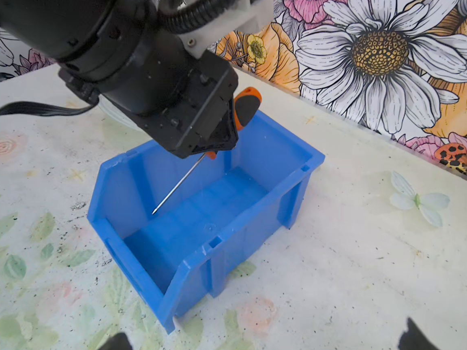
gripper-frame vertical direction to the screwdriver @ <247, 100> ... up
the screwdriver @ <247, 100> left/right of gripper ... left
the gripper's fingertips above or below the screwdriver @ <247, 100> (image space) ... below
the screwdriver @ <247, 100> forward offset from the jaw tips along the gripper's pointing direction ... 216 millimetres
